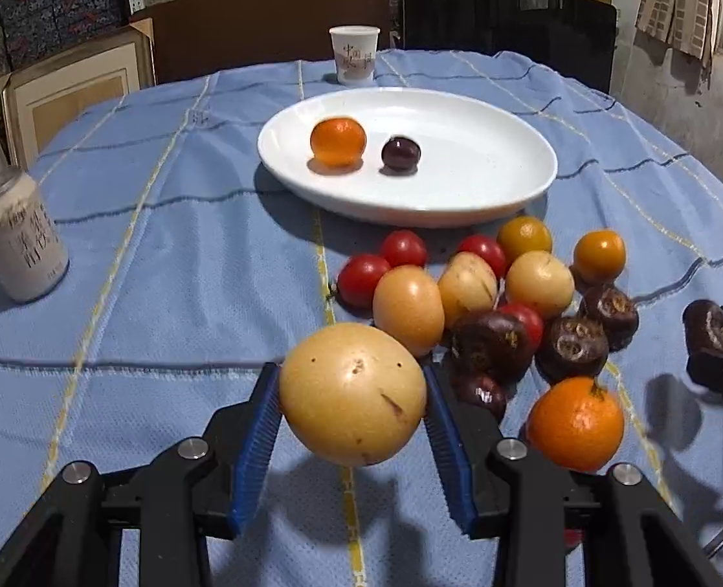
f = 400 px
The point at (233, 495) and the white drink can at pixel (16, 237) differ in depth, and the closer of them is the point at (233, 495).
Between the large yellow fruit at pixel (353, 393) and the dark plum at pixel (400, 153), the distance is 250 millimetres.
The point at (617, 248) lies at a distance from the point at (329, 158) of about 227 millimetres.
The image puts the dark plum at pixel (400, 153) at a depth of 304 millimetres.
The distance from the camera to the large yellow fruit at pixel (353, 393) is 99 millimetres.
For the point at (617, 248) versus the paper cup at pixel (355, 53), closer to the camera is the point at (617, 248).
The camera is separated from the white oval plate at pixel (486, 186) by 310 millimetres.
The range offset of the point at (329, 158) beyond the point at (335, 511) is 159 millimetres.
